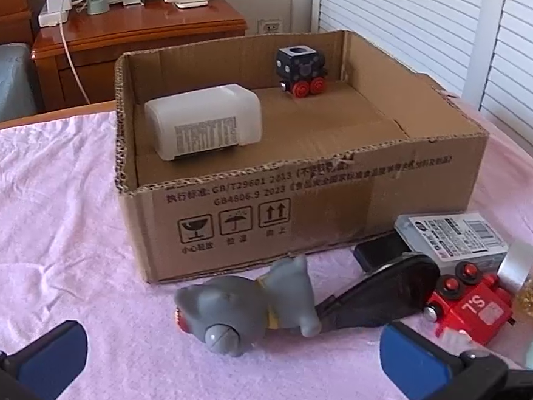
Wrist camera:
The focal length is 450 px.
Prompt: The black wheeled block located at 300,71 is fixed. To meet it, should the cardboard box located at 300,211 go farther from the camera or closer to the camera? Reply with one of those two words.
Response: farther

Prompt: Is the cardboard box located at 300,211 positioned on the right or on the left of the white container located at 203,129, as seen in the image?
Response: right

Prompt: Going by the photo, to move the white container located at 203,129 to where the black wheeled block located at 300,71 is, would you go right or left?
Response: right

Prompt: To reach the cardboard box located at 300,211, which vertical direction in the picture must the white container located at 203,129 travel?
Response: down

Prompt: vertically in the picture, does the cardboard box located at 300,211 go down or up to reach the black wheeled block located at 300,71?
Response: up

